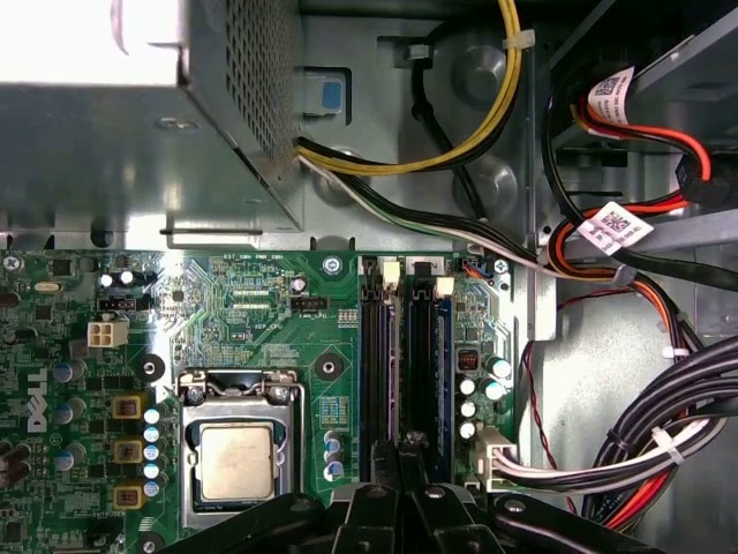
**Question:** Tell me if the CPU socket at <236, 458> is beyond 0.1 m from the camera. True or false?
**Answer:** True

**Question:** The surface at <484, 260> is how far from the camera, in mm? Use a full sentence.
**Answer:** The z-distance from the camera to the surface at <484, 260> is 198 mm.

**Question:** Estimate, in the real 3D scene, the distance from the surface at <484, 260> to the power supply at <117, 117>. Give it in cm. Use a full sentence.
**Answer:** A straight line from the surface at <484, 260> to the power supply at <117, 117> would be 16.0 cm long.

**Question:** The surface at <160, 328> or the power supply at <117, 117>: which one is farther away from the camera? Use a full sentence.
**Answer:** Out of the surface at <160, 328> and the power supply at <117, 117>, the one further from the camera is the surface at <160, 328>.

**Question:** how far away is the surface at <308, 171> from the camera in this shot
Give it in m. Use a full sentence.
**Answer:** The estimated depth of the surface at <308, 171> from the camera is 0.204 m.

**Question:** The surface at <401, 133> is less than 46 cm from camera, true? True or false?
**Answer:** True

